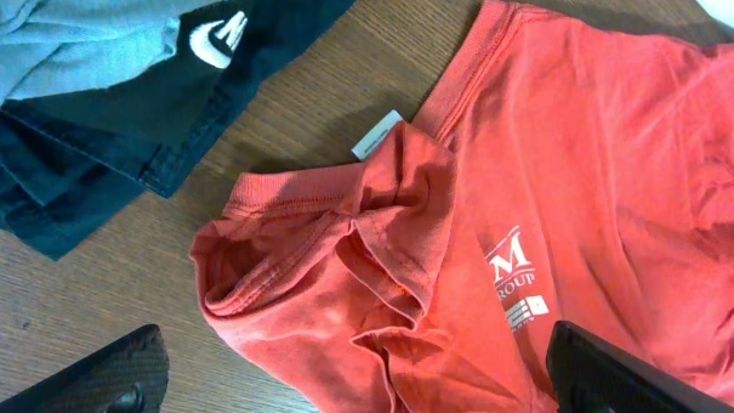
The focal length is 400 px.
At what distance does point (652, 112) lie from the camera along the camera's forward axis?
10.50 inches

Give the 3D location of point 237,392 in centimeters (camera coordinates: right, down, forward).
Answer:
(-7.2, 10.4, 21.7)

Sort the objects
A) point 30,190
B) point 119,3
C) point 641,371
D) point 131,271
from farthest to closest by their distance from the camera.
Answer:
point 131,271, point 30,190, point 119,3, point 641,371

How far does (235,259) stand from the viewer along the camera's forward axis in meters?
0.194

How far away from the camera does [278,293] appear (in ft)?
0.580

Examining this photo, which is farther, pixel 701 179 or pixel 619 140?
pixel 701 179

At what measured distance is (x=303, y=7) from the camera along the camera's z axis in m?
0.165

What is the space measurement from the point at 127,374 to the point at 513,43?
0.234m

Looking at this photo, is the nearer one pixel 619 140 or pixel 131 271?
pixel 131 271

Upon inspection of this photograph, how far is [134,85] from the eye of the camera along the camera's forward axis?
5.40 inches

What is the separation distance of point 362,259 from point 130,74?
0.123 meters

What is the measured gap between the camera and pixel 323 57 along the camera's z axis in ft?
0.657

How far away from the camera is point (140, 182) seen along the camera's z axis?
15.9cm

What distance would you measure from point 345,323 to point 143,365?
0.472ft

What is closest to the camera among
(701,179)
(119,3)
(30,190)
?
(119,3)

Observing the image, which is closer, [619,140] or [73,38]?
[73,38]

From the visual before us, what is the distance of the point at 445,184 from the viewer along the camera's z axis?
208 mm

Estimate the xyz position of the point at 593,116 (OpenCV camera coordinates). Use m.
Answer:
(0.142, -0.057, 0.247)

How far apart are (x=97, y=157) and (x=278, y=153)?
0.259ft

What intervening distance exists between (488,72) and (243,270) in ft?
0.564

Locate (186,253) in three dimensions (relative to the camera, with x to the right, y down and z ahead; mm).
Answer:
(-91, 23, 196)

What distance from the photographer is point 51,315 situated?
7.15 inches

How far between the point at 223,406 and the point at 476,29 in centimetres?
25.2
